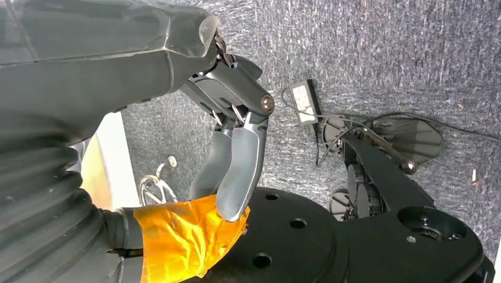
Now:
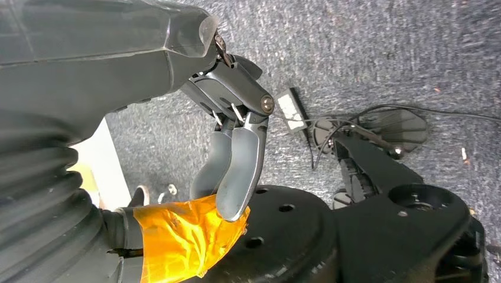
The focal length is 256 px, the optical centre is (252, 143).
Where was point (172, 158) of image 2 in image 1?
[177, 131]
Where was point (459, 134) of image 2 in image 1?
[473, 155]
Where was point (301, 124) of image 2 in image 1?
[312, 119]
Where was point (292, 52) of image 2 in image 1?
[316, 42]
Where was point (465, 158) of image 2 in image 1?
[474, 180]
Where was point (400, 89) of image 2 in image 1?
[421, 99]
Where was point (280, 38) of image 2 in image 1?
[305, 25]
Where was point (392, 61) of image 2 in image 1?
[419, 68]
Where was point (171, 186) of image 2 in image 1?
[172, 158]
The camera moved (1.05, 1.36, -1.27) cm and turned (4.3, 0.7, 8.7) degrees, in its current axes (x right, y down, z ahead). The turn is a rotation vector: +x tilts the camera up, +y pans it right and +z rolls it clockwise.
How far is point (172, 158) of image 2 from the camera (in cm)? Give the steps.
Same point in image 1: (177, 131)
Lens distortion: small
Without the rotation = (177, 131) rotated by (-4.3, -0.7, -8.7) degrees = (174, 162)
Disparity in y = 162 − 158 = 4 px, too small to triangulate
Depth ≈ 111.8 cm
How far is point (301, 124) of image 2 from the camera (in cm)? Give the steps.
Same point in image 1: (312, 119)
Lens distortion: small
Without the rotation = (312, 119) rotated by (-4.3, -0.7, -8.7) degrees = (306, 130)
Disparity in y = 130 − 124 = 6 px, too small to triangulate
Depth ≈ 69.8 cm
